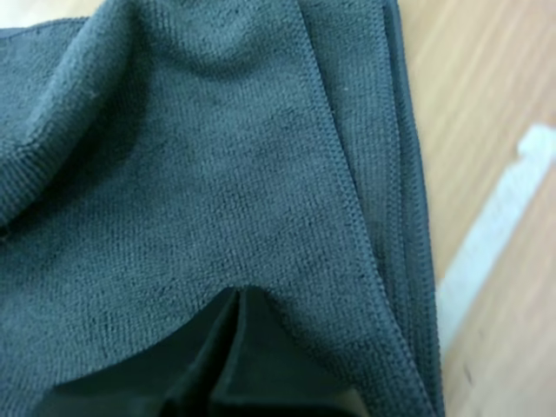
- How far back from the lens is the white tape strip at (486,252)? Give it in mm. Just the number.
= 114
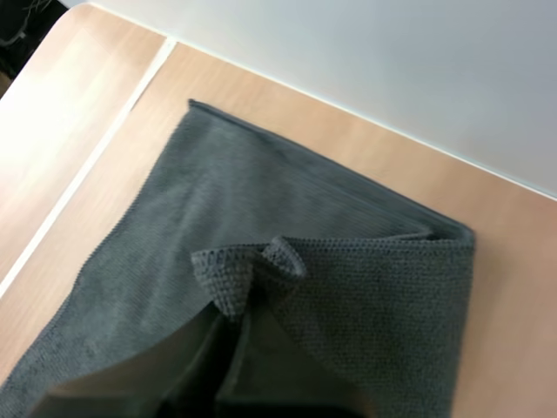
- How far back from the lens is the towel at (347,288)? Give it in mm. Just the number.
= 152
